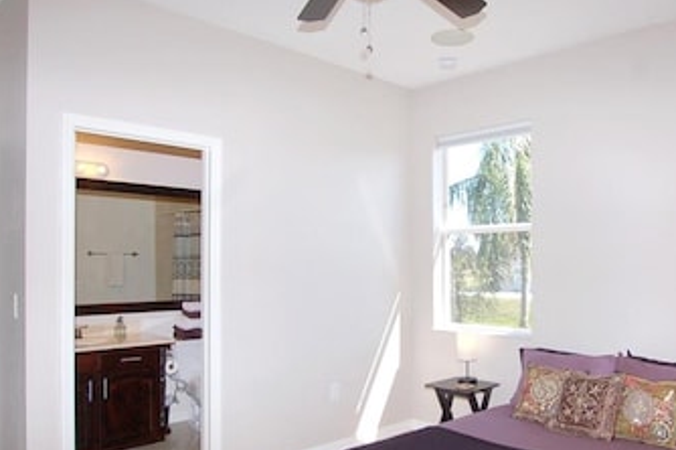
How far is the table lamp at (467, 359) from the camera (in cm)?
447.7
